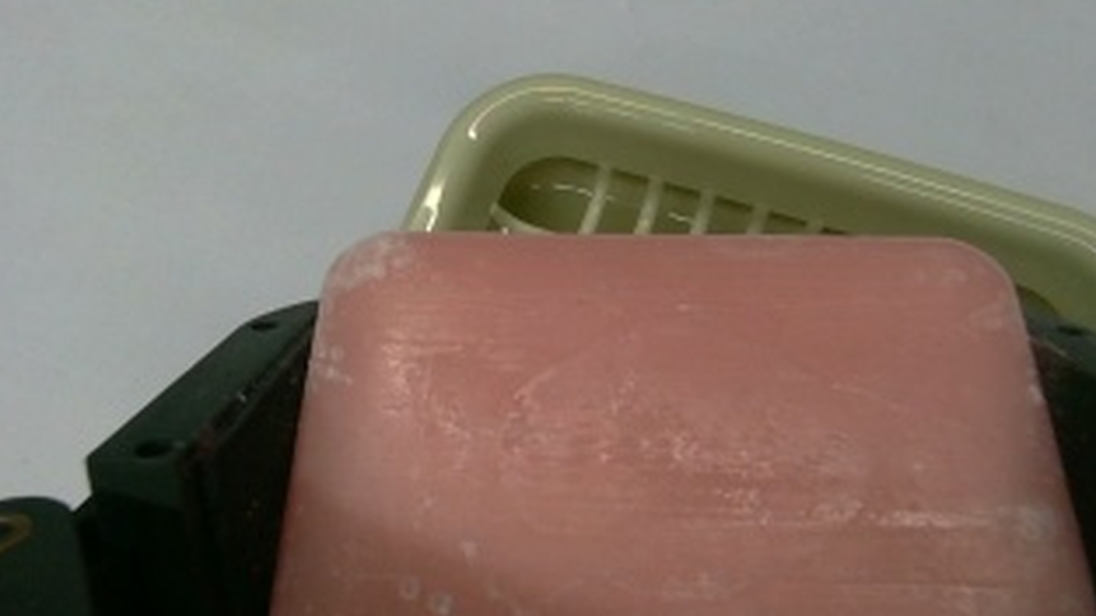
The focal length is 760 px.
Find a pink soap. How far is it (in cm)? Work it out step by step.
Pixel: (681, 505)
Endpoints: (292, 484), (1062, 484)
Size in pixels = 1062 - 292 = 770 px
True size ≈ 7.2 cm
Distance = focal length * true size / size in pixels = 760 * 7.2 / 770 = 7.1 cm
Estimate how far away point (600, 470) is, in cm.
6.9
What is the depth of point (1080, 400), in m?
0.076
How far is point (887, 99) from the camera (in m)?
0.166
